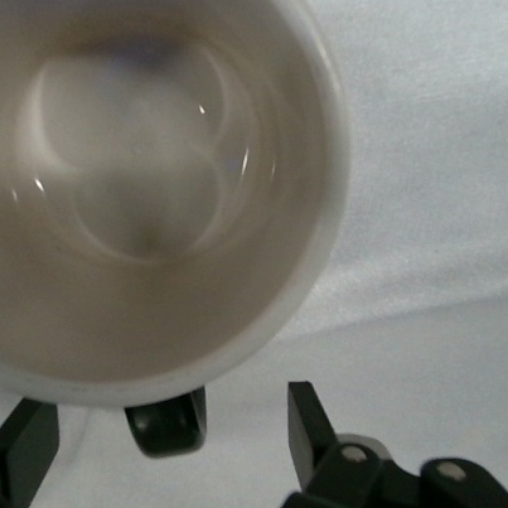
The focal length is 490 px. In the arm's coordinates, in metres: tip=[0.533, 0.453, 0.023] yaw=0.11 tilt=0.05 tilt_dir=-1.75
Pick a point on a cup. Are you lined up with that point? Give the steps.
Cup: at (86, 139)
Going straight down, the gripper lands at: (173, 397)
Offset right in the picture: about -0.029 m
Offset up in the picture: about 0.087 m
Picture right, in the arm's axes = (cos(yaw), sin(yaw)) = (cos(0.11), sin(0.11)) = (0.994, 0.110)
Picture up, in the arm's axes = (-sin(yaw), cos(yaw)) = (-0.110, 0.994)
Move = offset right * picture right + offset up * picture up = -0.029 * (0.994, 0.110) + 0.087 * (-0.110, 0.994) = (-0.038, 0.083) m
New position = tip + move = (0.533, 0.453) + (-0.038, 0.083) = (0.495, 0.536) m
Length of the move = sqrt((-0.038)^2 + 0.083^2) = 0.091 m
Lined up (within 0.02 m)? 0.091 >= 0.02, so no
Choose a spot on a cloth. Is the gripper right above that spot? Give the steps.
Cloth: at (448, 334)
Going straight down, the gripper lands at: (173, 397)
Offset right in the picture: about 0.106 m
Offset up in the picture: about 0.009 m
Picture right, in the arm's axes = (cos(yaw), sin(yaw)) = (cos(0.11), sin(0.11)) = (0.994, 0.110)
Picture up, in the arm's axes = (-sin(yaw), cos(yaw)) = (-0.110, 0.994)
Move = offset right * picture right + offset up * picture up = 0.106 * (0.994, 0.110) + 0.009 * (-0.110, 0.994) = (0.104, 0.021) m
New position = tip + move = (0.533, 0.453) + (0.104, 0.021) = (0.637, 0.474) m
Length of the move = sqrt(0.104^2 + 0.021^2) = 0.106 m
Lined up (within 0.02 m)? 0.106 >= 0.02, so no
